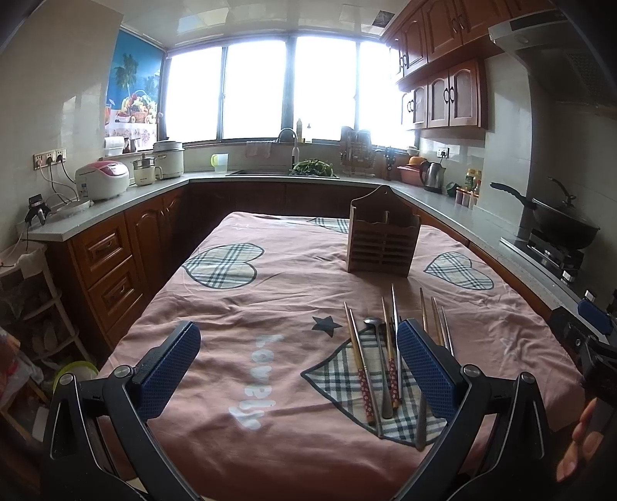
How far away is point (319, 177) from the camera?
5.035 ft

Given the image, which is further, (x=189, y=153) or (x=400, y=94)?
(x=189, y=153)

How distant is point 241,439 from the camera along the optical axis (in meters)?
0.170

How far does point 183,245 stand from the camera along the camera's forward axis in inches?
61.50

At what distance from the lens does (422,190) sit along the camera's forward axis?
1506mm

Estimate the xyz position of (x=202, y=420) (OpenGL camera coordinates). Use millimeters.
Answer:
(-95, -170, -183)

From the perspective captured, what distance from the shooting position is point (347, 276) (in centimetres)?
47.8

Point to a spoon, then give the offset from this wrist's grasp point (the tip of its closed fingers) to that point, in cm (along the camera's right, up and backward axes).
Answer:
(386, 406), offset (10.1, -13.7, -8.2)

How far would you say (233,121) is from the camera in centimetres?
203.3

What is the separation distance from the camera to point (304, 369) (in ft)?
0.874

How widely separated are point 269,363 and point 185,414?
12.3 centimetres

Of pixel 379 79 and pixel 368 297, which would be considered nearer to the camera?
pixel 368 297

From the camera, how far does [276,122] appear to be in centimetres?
203.4

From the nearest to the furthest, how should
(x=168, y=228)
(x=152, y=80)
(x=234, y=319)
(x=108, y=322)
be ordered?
(x=234, y=319), (x=108, y=322), (x=168, y=228), (x=152, y=80)

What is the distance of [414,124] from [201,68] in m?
2.117

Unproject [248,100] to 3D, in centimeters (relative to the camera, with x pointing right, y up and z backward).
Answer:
(-47.1, 148.5, -194.4)

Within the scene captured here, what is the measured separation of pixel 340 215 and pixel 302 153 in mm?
720

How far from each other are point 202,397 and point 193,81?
8.823 ft
